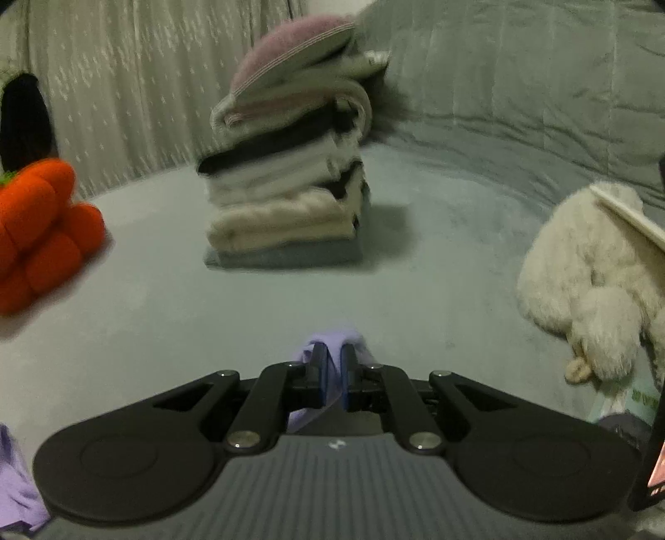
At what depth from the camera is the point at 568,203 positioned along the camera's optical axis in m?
0.263

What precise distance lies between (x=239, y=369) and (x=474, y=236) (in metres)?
0.309

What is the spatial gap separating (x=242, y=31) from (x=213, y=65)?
1.074ft

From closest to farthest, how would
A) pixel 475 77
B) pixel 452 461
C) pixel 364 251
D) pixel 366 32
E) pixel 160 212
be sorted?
pixel 452 461
pixel 364 251
pixel 475 77
pixel 160 212
pixel 366 32

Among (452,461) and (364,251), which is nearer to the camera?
(452,461)

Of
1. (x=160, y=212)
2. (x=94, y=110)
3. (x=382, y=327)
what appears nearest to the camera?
(x=382, y=327)

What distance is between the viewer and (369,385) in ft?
0.290

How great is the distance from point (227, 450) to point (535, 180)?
0.544 meters

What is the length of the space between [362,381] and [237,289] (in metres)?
0.270

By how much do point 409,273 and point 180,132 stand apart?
2.215 metres

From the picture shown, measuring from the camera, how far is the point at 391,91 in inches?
32.86

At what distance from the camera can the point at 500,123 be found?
19.16 inches

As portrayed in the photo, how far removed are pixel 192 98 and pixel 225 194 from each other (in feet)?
6.764

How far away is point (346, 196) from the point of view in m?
0.319

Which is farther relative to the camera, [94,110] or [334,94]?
[94,110]

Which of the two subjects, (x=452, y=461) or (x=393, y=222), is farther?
(x=393, y=222)

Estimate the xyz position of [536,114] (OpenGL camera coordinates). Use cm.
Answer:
(35.1, 28.4, -39.7)

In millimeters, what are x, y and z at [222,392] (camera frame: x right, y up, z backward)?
(-29, -29, -72)

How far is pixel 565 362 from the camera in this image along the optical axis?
0.190m

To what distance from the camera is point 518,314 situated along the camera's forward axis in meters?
0.245

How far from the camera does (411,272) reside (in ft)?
1.048

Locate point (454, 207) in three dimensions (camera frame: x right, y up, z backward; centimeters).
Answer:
(18.0, 10.6, -43.4)

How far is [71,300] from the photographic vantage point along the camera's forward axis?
1.169ft
